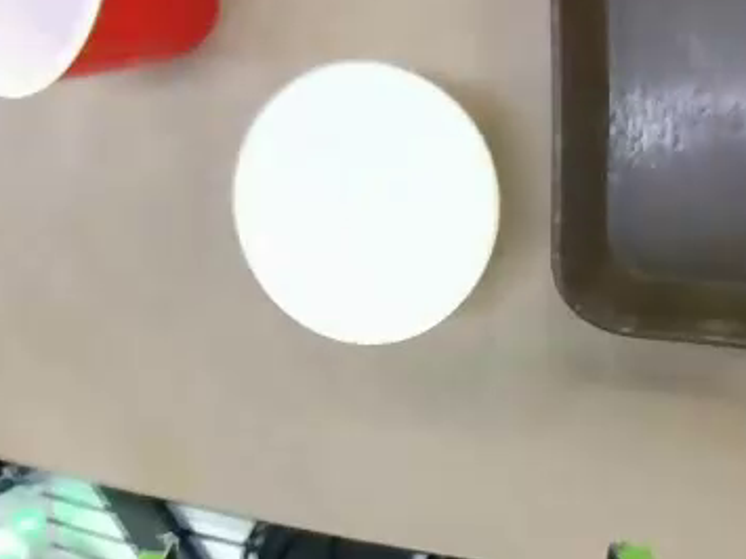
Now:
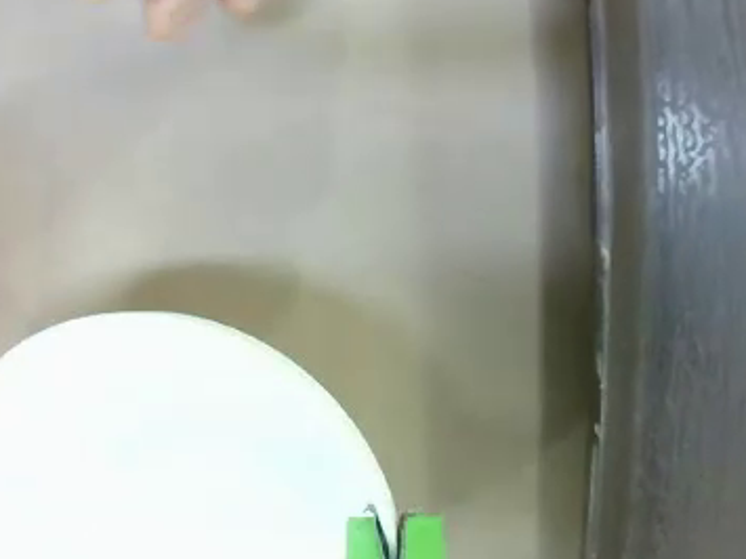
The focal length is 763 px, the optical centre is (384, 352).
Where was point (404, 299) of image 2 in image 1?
[469, 8]
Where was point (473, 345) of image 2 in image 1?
[507, 36]
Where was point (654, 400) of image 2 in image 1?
[616, 72]
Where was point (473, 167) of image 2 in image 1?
out of view
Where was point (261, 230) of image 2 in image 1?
out of view
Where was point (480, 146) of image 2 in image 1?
out of view
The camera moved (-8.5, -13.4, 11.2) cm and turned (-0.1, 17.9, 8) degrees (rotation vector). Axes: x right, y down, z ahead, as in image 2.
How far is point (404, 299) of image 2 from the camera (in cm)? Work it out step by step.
In image 1: (469, 8)
Lens distortion: too large to triangulate
Depth: about 18.9 cm
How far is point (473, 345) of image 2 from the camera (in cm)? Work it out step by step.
In image 1: (507, 36)
Lens distortion: too large to triangulate
Depth: about 19.2 cm
